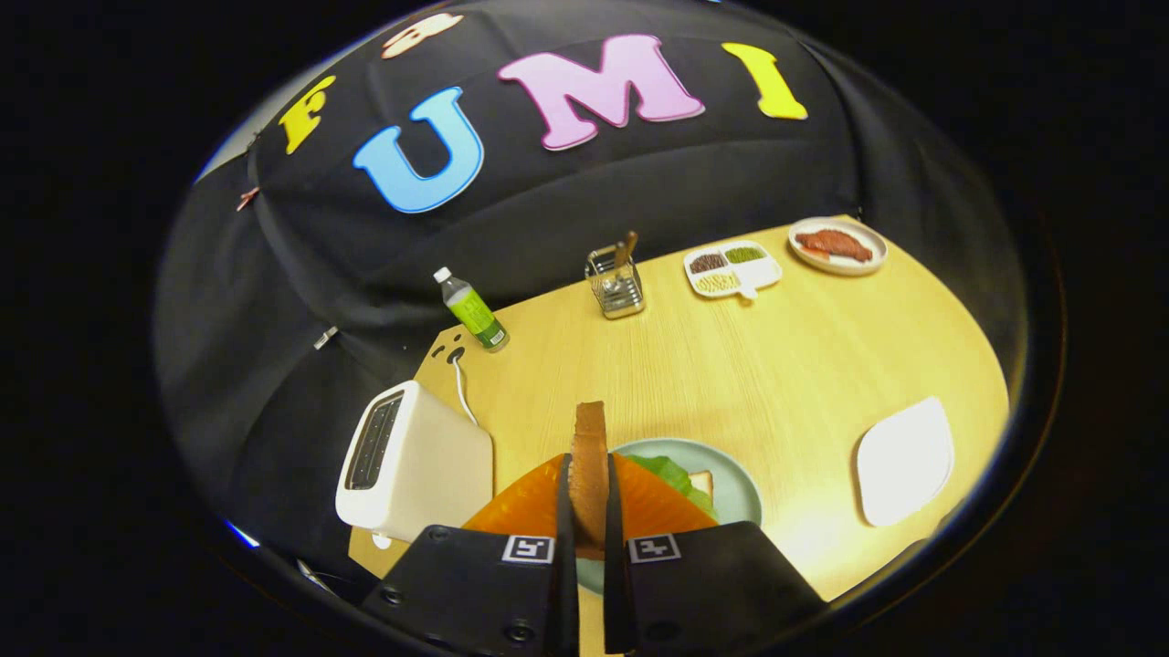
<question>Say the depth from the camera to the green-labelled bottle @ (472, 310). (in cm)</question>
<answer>Approx. 54.0 cm</answer>
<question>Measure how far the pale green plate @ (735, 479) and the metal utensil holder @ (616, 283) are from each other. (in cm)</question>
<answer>Approx. 35.9 cm</answer>
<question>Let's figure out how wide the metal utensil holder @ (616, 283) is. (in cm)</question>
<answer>Approx. 7.9 cm</answer>
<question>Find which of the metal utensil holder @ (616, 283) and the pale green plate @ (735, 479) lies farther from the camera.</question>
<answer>The metal utensil holder</answer>
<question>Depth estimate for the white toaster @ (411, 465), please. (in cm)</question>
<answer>Approx. 21.2 cm</answer>
